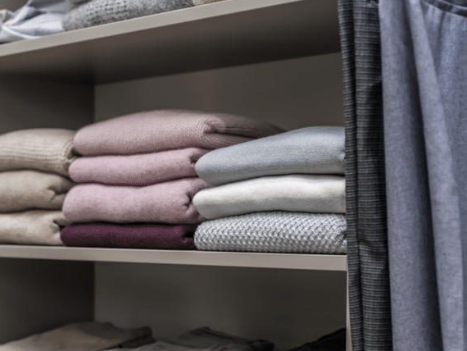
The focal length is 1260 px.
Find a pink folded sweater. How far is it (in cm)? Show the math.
Position in the image: (167, 132)
Edges: (74, 139), (277, 127)
Size in the image = √((277 - 74)² + (139 - 127)²) = 203 px
Real size ≈ 36.0 cm
Depth = focal length · real size / size in the image = 1260 · 36.0 / 203 = 223.4 cm
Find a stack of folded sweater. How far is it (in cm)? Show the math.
Position in the image: (145, 176)
Edges: (61, 232), (263, 120)
Size in the image = √((263 - 61)² + (232 - 120)²) = 231 px
Real size ≈ 40.9 cm
Depth = focal length · real size / size in the image = 1260 · 40.9 / 231 = 223.1 cm
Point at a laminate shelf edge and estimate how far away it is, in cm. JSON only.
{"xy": [150, 256], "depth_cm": 217.2}
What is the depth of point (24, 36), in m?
2.41
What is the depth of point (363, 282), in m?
1.80
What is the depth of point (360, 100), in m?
1.77
